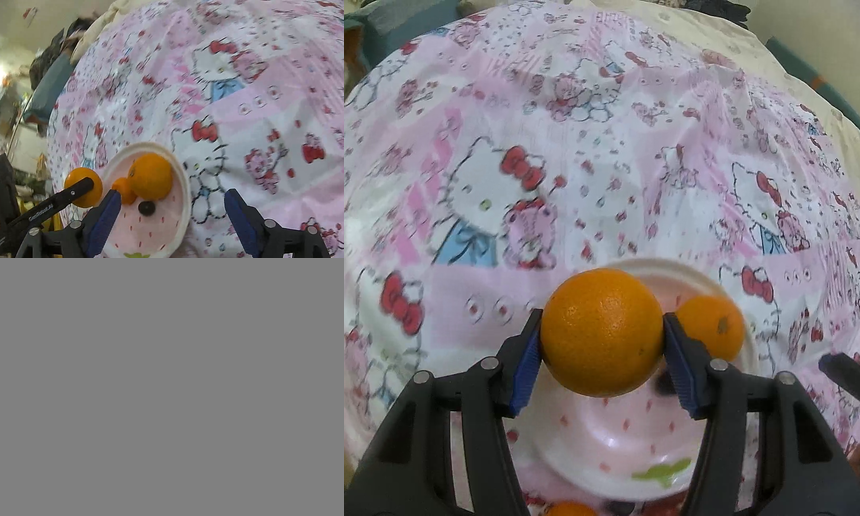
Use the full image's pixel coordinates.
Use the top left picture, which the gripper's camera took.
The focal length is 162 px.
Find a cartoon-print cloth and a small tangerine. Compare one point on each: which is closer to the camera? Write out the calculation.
Cartoon-print cloth: pixel (270, 121), depth: about 15.4 cm
Small tangerine: pixel (124, 191), depth: about 23.6 cm
Comparison: 15.4 < 23.6
Closer: cartoon-print cloth
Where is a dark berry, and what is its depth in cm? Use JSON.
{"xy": [146, 207], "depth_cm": 21.8}
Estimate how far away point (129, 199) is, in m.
0.24
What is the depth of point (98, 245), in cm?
7.1
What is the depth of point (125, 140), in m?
0.29
